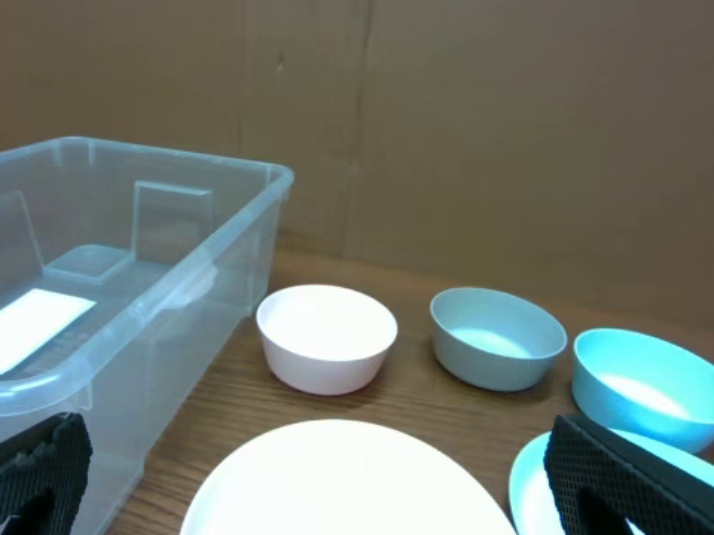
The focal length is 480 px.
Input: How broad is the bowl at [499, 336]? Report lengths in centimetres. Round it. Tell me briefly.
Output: roughly 11 cm
